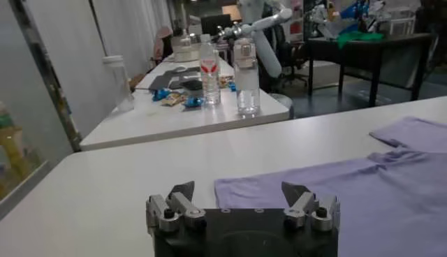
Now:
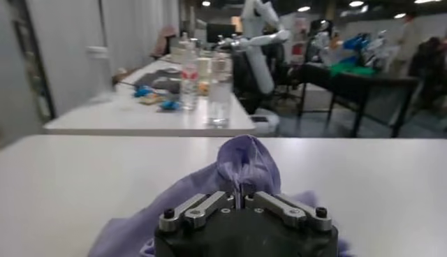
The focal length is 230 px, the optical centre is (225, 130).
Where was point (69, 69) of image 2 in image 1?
[78, 86]
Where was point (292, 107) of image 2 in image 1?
[301, 87]
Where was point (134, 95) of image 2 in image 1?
[153, 99]
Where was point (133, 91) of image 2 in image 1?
[152, 95]
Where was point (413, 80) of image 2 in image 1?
[427, 36]
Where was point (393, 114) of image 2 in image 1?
[410, 75]
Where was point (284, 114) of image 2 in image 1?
[295, 95]
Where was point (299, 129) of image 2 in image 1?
[313, 107]
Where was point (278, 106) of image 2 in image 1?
[286, 88]
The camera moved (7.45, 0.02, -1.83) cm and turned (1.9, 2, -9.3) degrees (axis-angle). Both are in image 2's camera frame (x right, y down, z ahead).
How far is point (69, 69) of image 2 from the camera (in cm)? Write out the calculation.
Match in image 1: (78, 86)
Lens distortion: small
Corrected for the turn = (78, 86) rotated by (-1.9, -2, 9.3) degrees = (76, 69)
Disparity in x = 76 - 69 = 7 px, too small to triangulate
Depth by eye ≈ 198.3 cm
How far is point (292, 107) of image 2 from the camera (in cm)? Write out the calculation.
Match in image 1: (301, 87)
Lens distortion: small
Corrected for the turn = (301, 87) rotated by (-1.9, -2, 9.3) degrees = (297, 107)
Disparity in x = 297 - 292 = 5 px, too small to triangulate
Depth by eye ≈ 357.1 cm
